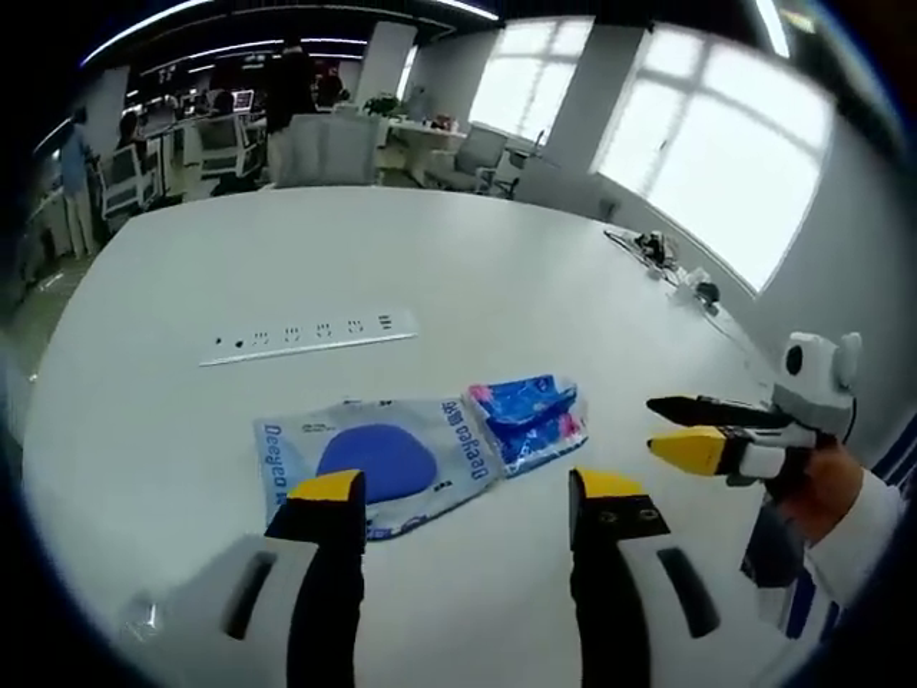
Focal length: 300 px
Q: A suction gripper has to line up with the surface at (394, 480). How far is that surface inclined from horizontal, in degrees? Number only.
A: 4
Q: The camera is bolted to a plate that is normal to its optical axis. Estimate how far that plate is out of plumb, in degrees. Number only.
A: 43
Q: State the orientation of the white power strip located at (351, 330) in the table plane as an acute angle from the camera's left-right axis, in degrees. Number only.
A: 26
